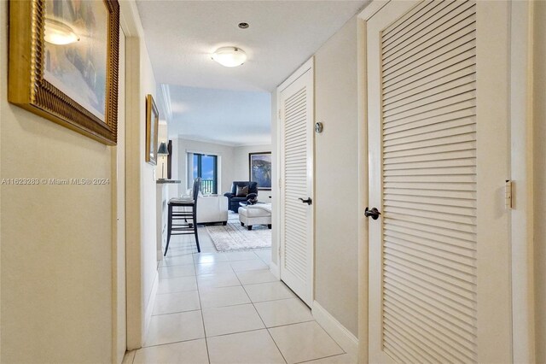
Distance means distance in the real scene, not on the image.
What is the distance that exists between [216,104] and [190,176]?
4.57m

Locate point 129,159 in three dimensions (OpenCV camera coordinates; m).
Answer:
(-0.90, -0.14, 1.80)

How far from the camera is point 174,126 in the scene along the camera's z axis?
23.2 feet

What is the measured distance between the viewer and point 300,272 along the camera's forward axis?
8.66ft

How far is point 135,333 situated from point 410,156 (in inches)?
75.7

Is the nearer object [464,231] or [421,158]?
[464,231]

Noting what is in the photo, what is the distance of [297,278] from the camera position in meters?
2.70

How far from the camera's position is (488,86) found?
0.98 metres

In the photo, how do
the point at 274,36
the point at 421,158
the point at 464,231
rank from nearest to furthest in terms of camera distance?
the point at 464,231
the point at 421,158
the point at 274,36

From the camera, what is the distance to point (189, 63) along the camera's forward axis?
8.34ft

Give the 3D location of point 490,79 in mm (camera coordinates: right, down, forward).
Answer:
(734, -343, 971)

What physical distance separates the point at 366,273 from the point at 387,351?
1.28 feet

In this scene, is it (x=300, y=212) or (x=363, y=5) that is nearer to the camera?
(x=363, y=5)

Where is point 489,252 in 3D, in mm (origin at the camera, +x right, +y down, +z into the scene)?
(737, 240, 983)

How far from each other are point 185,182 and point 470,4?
8.52 meters

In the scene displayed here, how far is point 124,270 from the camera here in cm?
175

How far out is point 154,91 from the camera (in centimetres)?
290

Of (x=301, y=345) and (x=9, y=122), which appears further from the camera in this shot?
(x=301, y=345)

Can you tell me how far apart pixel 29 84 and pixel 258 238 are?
15.3 ft

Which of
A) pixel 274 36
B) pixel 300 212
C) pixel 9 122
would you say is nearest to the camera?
pixel 9 122

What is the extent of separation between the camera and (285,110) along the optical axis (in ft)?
9.74

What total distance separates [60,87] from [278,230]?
2.66 meters

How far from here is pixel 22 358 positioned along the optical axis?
601 mm
